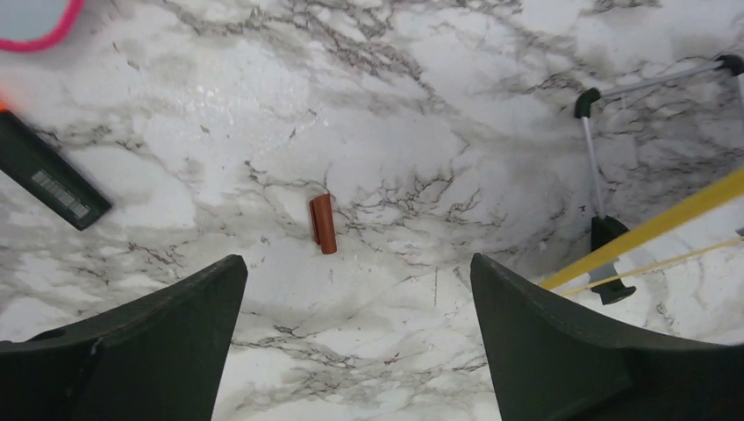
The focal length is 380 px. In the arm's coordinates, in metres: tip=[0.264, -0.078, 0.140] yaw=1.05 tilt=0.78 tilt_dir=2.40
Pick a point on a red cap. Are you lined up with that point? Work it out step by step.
Red cap: pixel (323, 224)
Spot straight below the gripper: (327, 224)
Gap right in the picture ≈ -0.003 m
Gap up in the picture ≈ 0.001 m
Picture right, in the arm's axes = (cos(yaw), sin(yaw)) = (cos(1.05), sin(1.05)) = (0.498, 0.867)
Picture up, in the arm's axes = (-sin(yaw), cos(yaw)) = (-0.867, 0.498)
Move = gap right * picture right + gap up * picture up = -0.003 * (0.498, 0.867) + 0.001 * (-0.867, 0.498) = (-0.002, -0.002) m
New position = tip + move = (0.264, -0.078) + (-0.002, -0.002) = (0.262, -0.080) m
Distance to move = sqrt((-0.002)^2 + (-0.002)^2) = 0.003 m
Lined up (within 0.02 m)? 0.003 < 0.02, so yes
